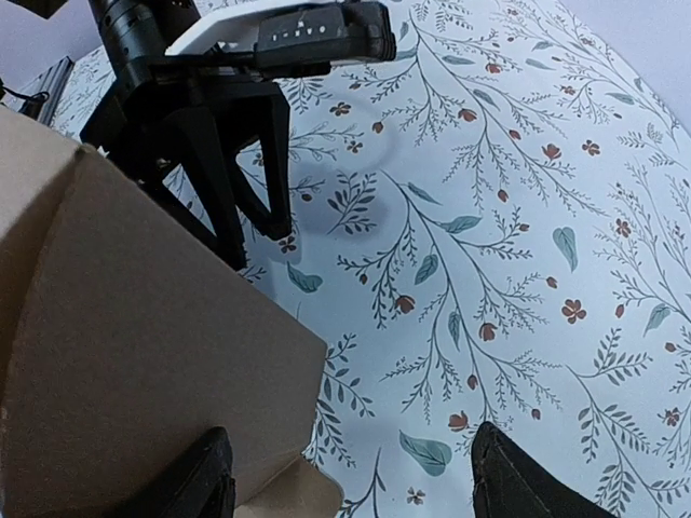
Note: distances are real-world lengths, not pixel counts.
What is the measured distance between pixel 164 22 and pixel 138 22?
13 mm

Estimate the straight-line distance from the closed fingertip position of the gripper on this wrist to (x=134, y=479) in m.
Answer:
0.06

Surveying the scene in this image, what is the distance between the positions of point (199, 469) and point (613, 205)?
293 mm

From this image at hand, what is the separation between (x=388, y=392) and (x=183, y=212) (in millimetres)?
148

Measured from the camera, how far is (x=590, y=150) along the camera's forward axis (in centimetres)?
24.5

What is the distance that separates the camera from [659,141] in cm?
24.0

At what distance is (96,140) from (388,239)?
18.1 centimetres

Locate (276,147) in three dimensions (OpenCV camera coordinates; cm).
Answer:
(-3.8, -5.9, 18.9)

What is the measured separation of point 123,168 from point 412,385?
0.622 ft

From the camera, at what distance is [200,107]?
0.447ft

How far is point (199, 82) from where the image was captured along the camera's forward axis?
0.457 feet

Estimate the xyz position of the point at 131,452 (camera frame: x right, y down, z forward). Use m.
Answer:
(-0.045, 0.041, 0.061)

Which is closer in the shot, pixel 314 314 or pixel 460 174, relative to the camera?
pixel 314 314

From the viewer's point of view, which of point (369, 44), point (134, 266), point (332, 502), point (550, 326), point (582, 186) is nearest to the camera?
point (134, 266)

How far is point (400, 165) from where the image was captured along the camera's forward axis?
0.26 meters

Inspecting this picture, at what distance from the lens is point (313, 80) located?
1.036 feet

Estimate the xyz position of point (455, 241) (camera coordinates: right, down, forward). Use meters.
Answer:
(0.070, -0.010, 0.232)

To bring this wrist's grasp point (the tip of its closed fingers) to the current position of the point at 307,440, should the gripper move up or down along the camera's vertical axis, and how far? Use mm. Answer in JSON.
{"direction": "down", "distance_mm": 52}

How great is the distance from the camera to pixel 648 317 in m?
0.19

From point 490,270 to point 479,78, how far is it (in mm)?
184

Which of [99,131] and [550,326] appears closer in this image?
[99,131]

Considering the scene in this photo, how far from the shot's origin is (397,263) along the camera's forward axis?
231 millimetres

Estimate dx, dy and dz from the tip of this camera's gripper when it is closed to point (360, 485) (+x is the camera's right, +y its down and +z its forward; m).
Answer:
(0.006, 0.076, 0.088)

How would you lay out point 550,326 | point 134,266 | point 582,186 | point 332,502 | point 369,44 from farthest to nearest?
point 582,186
point 550,326
point 332,502
point 369,44
point 134,266

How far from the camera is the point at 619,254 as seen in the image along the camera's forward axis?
0.687 feet

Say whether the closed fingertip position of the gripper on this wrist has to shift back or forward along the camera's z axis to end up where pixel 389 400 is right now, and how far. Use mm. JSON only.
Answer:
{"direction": "forward", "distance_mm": 105}

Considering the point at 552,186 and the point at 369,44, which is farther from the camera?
the point at 552,186
